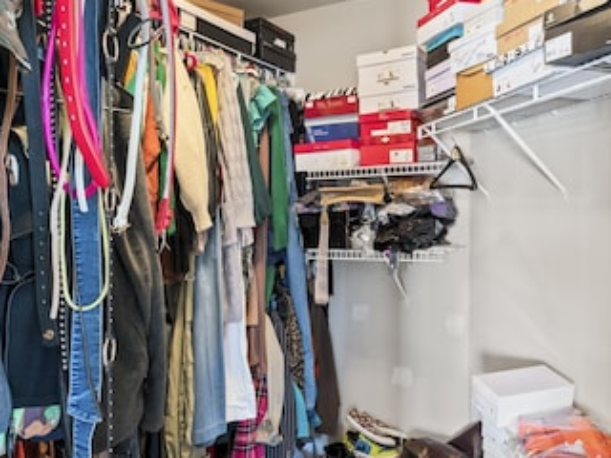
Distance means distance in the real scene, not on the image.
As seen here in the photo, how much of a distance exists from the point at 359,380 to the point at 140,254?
1.47 meters

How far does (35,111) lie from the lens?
824 mm

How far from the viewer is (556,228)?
135 cm

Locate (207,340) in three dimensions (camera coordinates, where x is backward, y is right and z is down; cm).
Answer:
(-146, -29, 33)

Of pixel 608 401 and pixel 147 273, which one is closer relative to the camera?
pixel 147 273

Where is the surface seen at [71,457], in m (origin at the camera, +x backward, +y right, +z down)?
(-0.92, -0.42, 0.42)

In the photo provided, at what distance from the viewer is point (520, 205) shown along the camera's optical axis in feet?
4.94

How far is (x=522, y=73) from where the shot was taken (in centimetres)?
105

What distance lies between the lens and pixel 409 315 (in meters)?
2.00

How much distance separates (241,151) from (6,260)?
843 mm

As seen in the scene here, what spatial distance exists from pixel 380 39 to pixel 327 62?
287 millimetres

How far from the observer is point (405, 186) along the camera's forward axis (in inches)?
72.5

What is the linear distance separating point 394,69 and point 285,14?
81 cm

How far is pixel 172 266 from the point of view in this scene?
145cm

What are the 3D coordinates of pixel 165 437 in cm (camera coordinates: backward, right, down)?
(-141, -39, 60)

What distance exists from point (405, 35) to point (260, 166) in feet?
2.96

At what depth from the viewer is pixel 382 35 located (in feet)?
6.61

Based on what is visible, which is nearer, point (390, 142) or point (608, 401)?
point (608, 401)

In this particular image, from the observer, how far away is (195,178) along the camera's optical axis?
1289 mm

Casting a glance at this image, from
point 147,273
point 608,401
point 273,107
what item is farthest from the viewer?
point 273,107

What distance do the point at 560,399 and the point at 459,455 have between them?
0.50 metres

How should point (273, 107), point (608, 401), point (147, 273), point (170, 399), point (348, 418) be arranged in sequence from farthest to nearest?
point (348, 418), point (273, 107), point (170, 399), point (608, 401), point (147, 273)

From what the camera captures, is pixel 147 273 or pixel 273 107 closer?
pixel 147 273
